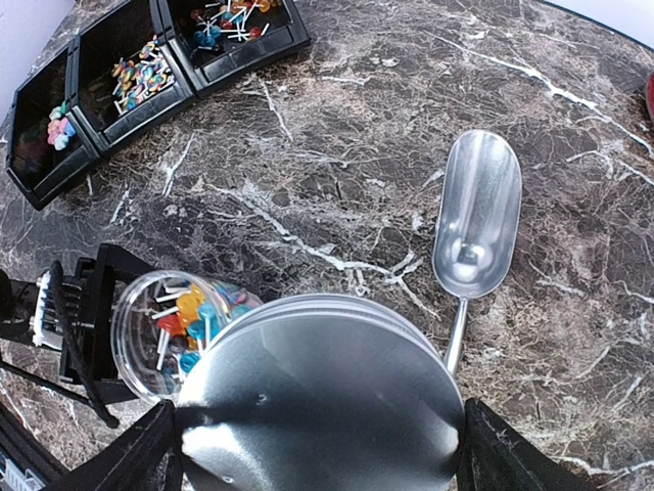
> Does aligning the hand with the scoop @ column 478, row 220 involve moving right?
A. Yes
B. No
A. Yes
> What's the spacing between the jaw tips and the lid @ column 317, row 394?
1.6 cm
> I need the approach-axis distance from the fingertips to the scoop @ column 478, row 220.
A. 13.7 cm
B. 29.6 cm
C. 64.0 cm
A. 13.7 cm
